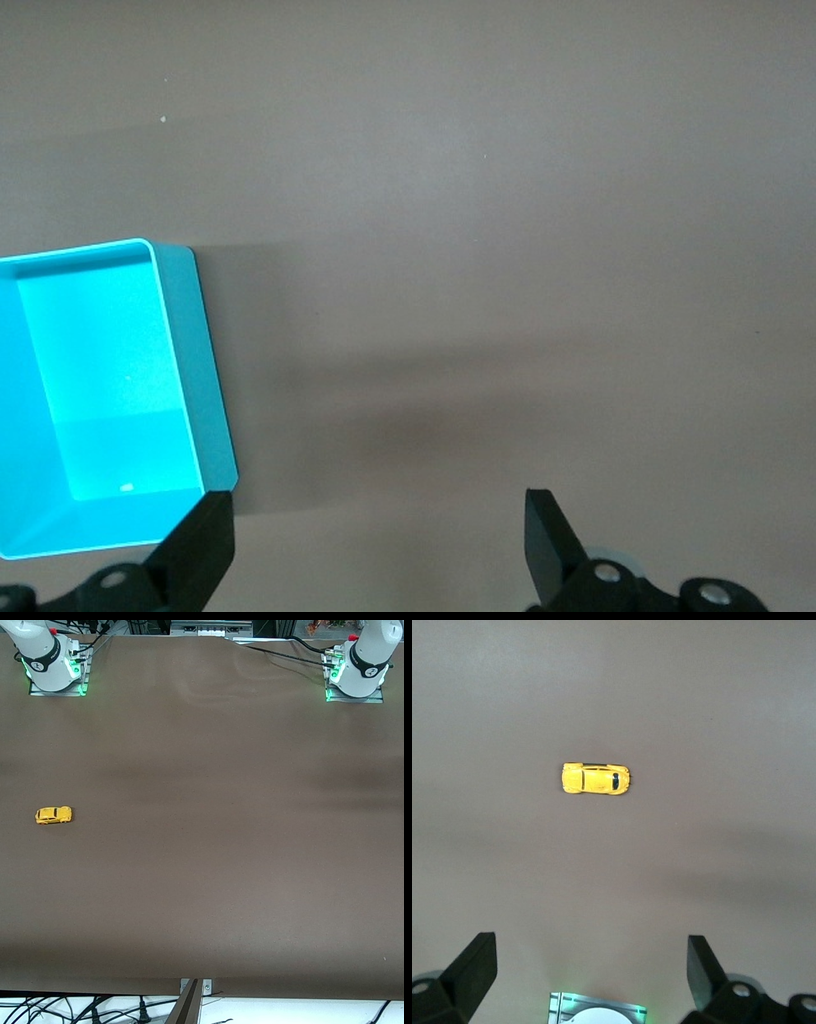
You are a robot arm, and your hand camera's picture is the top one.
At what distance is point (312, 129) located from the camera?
55.3cm

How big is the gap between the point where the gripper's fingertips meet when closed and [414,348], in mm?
426

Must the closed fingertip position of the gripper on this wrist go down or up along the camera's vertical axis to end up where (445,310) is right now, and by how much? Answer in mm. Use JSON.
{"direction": "up", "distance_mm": 64}

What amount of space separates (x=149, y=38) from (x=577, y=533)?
30.46 inches

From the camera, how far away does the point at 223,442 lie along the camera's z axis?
59.1 cm

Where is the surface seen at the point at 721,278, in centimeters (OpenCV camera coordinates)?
(35.5, -3.8, 56.3)

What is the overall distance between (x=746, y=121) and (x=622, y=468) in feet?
1.378

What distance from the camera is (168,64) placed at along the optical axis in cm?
54.7

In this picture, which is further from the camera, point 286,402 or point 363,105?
point 286,402

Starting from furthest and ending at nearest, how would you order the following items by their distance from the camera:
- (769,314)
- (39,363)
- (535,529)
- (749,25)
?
(39,363)
(769,314)
(749,25)
(535,529)

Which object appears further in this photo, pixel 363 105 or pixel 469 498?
pixel 469 498

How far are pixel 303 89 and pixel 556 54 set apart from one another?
0.915 ft

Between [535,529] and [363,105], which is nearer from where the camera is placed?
[535,529]

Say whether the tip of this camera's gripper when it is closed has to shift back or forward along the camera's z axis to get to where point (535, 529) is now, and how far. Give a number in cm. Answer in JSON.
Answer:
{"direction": "back", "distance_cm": 2.7}

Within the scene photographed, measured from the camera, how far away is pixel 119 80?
1.811 feet

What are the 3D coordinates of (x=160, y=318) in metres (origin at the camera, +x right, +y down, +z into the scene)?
(-0.304, 0.009, 0.594)

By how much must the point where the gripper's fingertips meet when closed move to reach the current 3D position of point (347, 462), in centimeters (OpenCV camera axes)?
(-7.0, 12.6, 45.1)

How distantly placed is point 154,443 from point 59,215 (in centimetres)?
29.7

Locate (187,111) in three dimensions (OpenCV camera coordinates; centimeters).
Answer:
(-25.3, -22.6, 55.5)

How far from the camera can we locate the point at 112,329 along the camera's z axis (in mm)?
598

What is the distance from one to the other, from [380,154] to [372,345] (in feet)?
0.724

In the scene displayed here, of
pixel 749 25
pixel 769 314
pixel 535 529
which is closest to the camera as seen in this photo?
pixel 535 529

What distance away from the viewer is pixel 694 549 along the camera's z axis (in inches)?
24.31

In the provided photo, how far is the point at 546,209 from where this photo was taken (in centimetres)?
55.8

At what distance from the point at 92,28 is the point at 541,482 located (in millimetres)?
739

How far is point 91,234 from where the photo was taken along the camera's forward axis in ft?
1.907

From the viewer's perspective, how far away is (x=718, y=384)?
1.911 feet
